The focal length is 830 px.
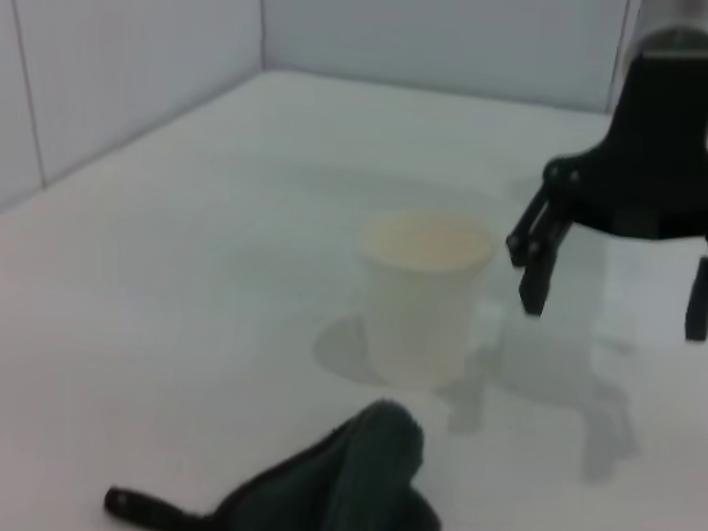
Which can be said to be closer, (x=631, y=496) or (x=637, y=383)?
(x=631, y=496)

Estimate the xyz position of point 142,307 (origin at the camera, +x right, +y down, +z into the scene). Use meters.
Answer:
(-0.126, 0.025, 0.498)

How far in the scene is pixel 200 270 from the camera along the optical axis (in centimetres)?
53.9

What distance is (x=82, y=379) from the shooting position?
1.426 ft

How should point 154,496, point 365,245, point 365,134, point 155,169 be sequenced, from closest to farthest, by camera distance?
point 154,496 → point 365,245 → point 155,169 → point 365,134

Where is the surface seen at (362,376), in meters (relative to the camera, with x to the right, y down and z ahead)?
(0.005, 0.060, 0.449)

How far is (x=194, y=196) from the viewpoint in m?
0.637

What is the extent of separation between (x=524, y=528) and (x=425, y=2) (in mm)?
642

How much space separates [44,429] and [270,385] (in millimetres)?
111

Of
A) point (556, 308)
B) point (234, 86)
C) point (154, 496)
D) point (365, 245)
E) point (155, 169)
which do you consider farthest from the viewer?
point (234, 86)

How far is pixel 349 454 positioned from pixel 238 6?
2.064 ft

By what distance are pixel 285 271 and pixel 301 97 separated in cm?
36.7

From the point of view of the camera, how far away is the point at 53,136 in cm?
63.4

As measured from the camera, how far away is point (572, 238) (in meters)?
0.607

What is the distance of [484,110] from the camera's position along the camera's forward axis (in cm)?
85.7

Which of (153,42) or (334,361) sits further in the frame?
(153,42)

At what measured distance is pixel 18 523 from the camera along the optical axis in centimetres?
34.8

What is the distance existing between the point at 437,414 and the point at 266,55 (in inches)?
24.85

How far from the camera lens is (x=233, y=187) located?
2.153 feet

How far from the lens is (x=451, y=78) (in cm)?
89.8

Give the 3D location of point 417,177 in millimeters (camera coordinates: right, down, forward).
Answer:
(53, -74, 695)

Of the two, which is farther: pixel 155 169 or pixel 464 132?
pixel 464 132

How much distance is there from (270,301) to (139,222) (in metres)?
0.142
